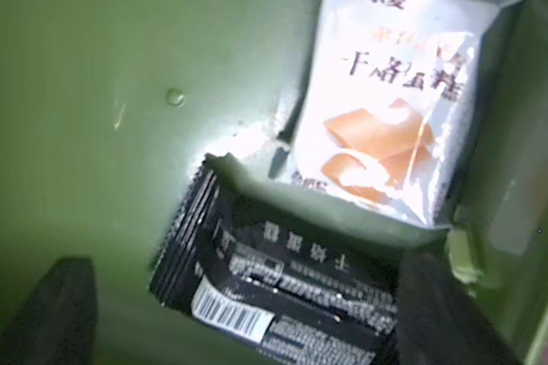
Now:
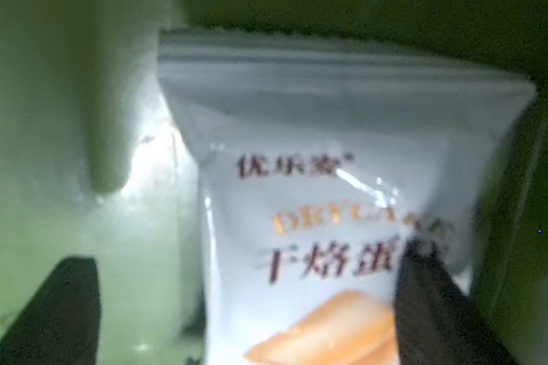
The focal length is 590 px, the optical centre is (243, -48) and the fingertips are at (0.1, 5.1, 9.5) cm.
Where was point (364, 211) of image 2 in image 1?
[414, 39]
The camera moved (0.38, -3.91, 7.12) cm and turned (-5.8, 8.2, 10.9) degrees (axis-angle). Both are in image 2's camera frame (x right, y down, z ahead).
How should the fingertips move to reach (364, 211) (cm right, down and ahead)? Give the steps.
Match in image 1: (414, 39)
Lens distortion: small
Corrected for the turn = (414, 39) rotated by (5.8, -8.2, -10.9) degrees = (332, -48)
Shift in y = -48 - 211 = -259 px
Pixels from centre = -48 - (-48) = 0 px
Depth = (focal length * move down - pixels from centre * move ahead) / shift = (590 * (-3.91) - 0 * 7.12) / (-259) = (-2306.9 - 0) / (-259) = -2306.9 / (-259) = 8.9 cm
Right of the camera: about 1.8 cm
Down from the camera: about 3.7 cm
From the fingertips = (right, down, depth) - fingertips = (1.8, 3.7, 8.9) - (0.1, 5.1, 9.5) = (1.7, -1.4, -0.6) cm
Would closing now pinch that exact spot? maybe
